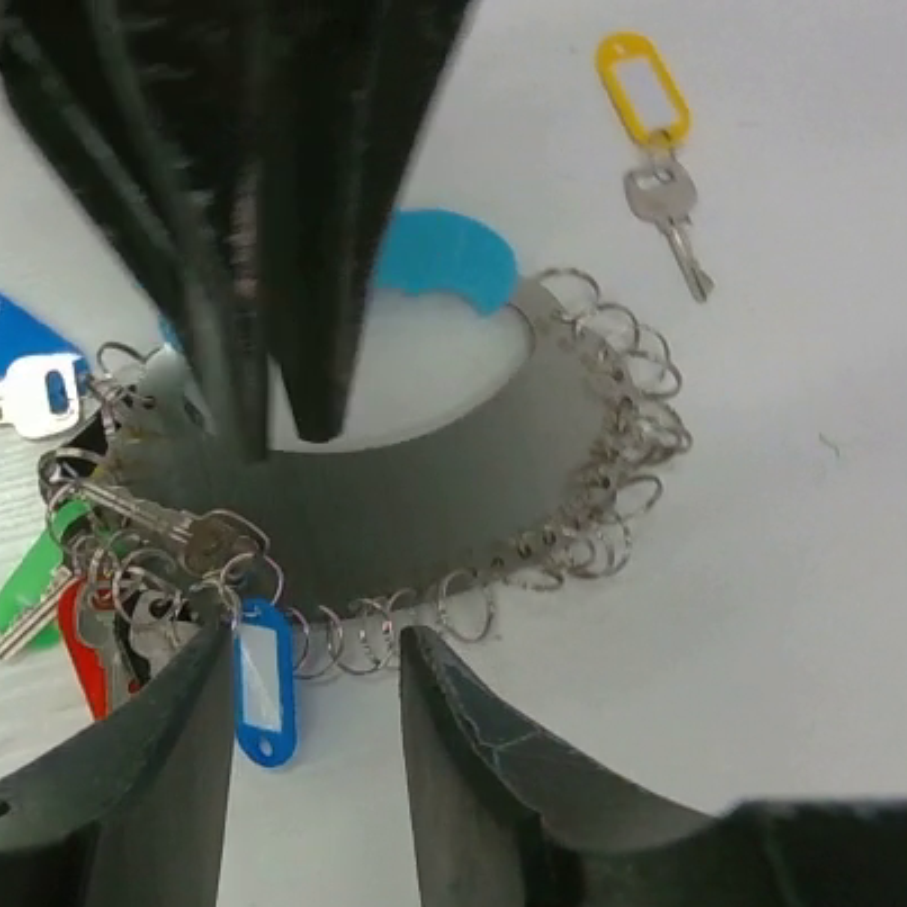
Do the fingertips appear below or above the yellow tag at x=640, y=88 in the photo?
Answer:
Below
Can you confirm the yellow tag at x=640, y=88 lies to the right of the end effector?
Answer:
Yes
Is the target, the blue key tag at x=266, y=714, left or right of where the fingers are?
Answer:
left
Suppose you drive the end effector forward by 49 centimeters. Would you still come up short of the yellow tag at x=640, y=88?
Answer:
No
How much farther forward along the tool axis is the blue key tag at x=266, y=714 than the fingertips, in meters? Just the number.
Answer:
0.040
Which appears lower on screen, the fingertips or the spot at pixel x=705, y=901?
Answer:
The spot at pixel x=705, y=901
